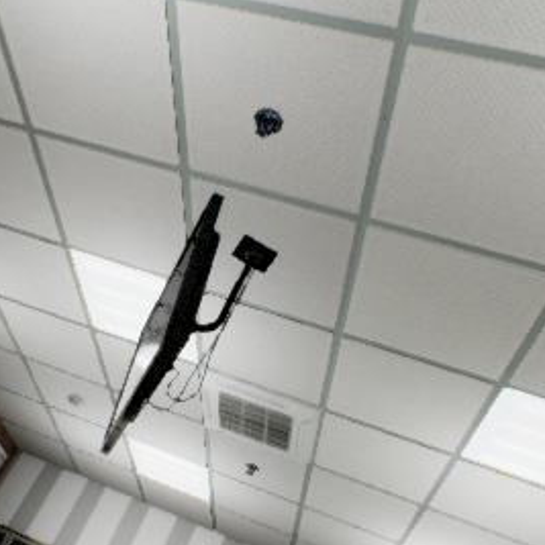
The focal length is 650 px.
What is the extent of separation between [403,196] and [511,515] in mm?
3151

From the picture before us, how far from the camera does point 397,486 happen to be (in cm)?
542

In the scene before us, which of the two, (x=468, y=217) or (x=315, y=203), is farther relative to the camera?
(x=315, y=203)

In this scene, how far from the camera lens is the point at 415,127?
115 inches

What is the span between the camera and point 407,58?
2.71m

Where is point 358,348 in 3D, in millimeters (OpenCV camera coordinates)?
(530, 497, 4217)

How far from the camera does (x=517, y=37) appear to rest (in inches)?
99.3

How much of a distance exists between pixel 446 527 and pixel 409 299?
115 inches

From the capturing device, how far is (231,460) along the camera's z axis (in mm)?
6264

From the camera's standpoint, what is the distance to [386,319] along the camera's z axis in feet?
12.8

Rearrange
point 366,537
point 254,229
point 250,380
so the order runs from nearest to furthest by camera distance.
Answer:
point 254,229, point 250,380, point 366,537

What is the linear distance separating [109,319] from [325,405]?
1819mm

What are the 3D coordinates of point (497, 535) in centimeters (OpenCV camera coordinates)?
(182, 218, 541)

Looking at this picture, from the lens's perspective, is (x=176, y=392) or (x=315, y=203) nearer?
(x=315, y=203)

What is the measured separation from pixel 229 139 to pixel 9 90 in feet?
4.38

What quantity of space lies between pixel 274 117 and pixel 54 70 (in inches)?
48.0

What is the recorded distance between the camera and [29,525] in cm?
806

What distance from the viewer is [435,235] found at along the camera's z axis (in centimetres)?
334

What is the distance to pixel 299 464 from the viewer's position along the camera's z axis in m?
5.78

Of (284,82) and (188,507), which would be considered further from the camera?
(188,507)

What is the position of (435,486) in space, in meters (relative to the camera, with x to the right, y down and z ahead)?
(1.27, 1.72, 5.21)

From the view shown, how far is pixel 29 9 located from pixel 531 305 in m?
2.89

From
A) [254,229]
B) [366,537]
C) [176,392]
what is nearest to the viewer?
[254,229]
